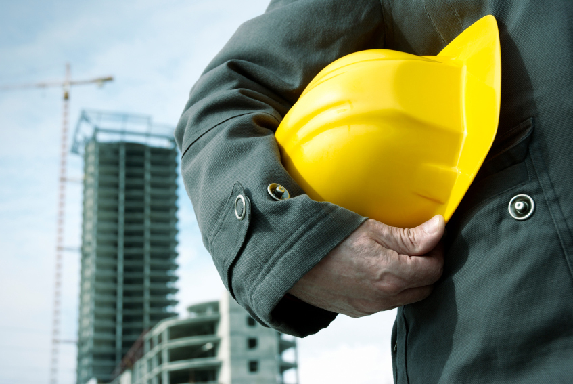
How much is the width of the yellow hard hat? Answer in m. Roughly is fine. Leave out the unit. 0.22
